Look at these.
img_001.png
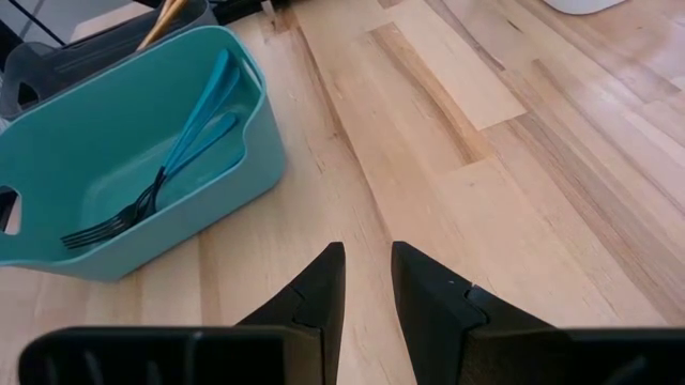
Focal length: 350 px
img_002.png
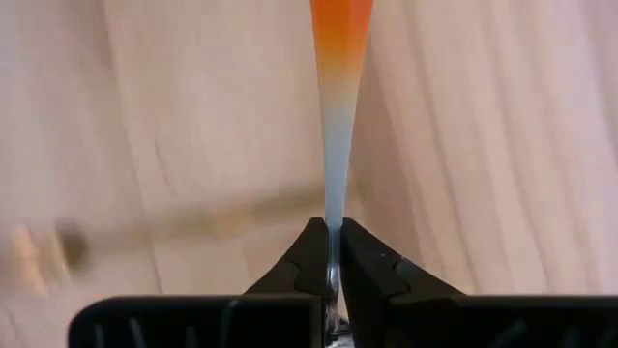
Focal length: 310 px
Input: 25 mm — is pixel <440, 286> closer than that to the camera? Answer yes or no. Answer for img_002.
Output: No
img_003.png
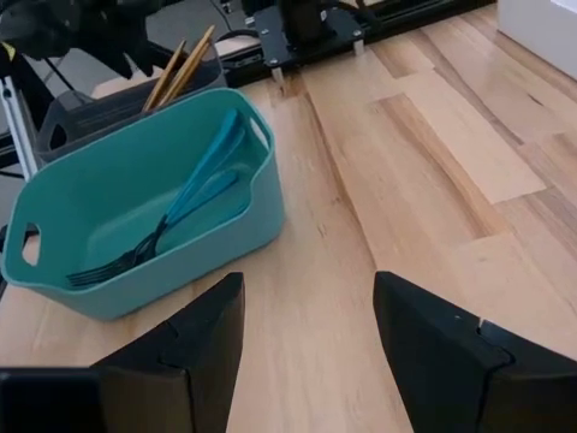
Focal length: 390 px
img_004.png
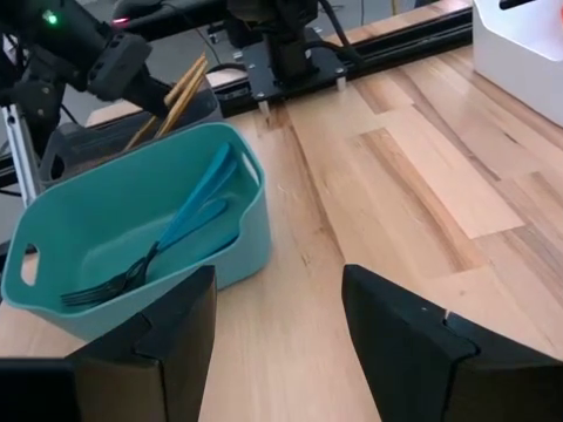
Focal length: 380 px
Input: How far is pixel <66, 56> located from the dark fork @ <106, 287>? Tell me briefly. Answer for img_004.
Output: ~204 mm
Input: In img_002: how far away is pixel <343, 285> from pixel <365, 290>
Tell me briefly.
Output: roughly 23 mm
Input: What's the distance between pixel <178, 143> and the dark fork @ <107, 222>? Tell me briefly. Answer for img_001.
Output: approx 88 mm
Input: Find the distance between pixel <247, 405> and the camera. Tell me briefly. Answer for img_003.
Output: Depth: 230 mm.
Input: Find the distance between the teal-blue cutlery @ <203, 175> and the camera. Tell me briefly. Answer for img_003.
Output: Depth: 337 mm.
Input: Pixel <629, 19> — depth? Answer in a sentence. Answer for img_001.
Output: It's roughly 293 mm from the lens.
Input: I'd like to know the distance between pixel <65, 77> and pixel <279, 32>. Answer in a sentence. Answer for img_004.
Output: I'd say 267 mm.
